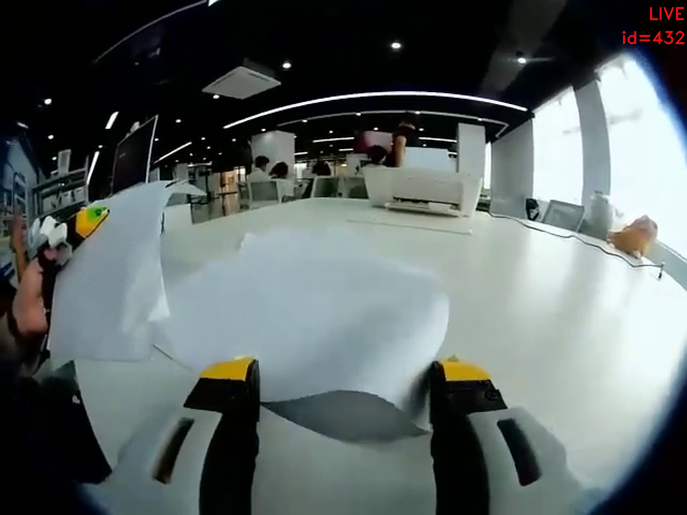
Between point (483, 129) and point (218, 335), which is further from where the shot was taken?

Point (483, 129)

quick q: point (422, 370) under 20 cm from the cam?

Yes

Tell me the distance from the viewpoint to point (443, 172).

About 66 cm

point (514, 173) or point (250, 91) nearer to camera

Point (250, 91)

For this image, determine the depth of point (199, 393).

About 7 cm

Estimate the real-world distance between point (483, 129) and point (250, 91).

About 522 cm

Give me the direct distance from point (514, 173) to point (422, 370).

About 560 cm

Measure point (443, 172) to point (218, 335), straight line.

About 75 cm

